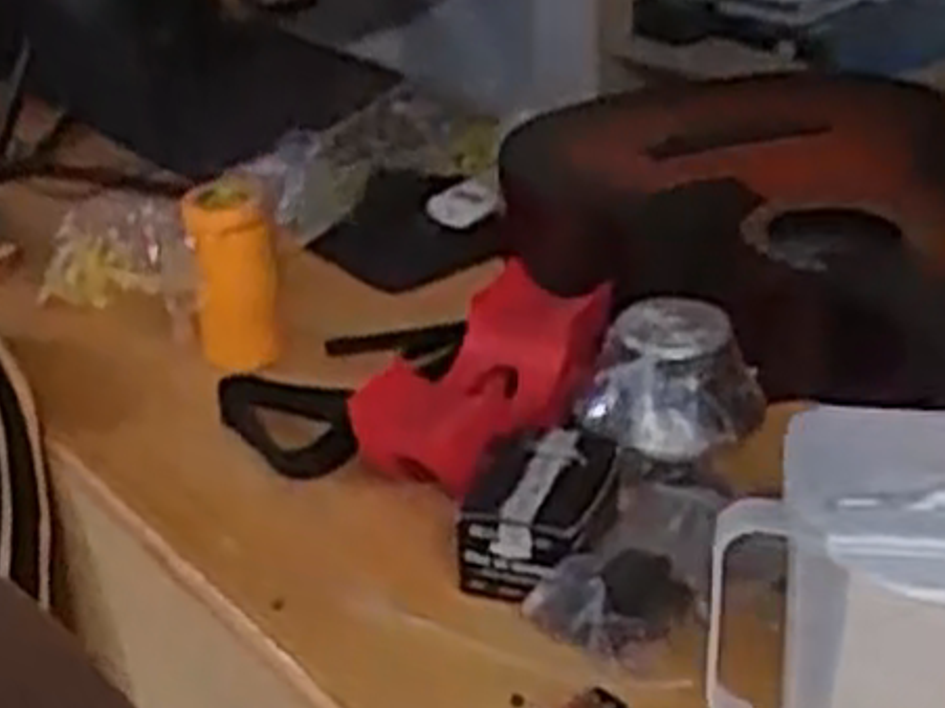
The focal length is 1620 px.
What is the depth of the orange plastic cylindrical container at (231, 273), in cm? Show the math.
Edges: (221, 176), (250, 371)
Real size ≈ 13.6 cm
Size in pixels = √((250 − 221)² + (371 − 176)²) = 197 px
Depth = focal length × real size ÷ size in pixels = 1620 × 13.6 ÷ 197 = 111.8 cm
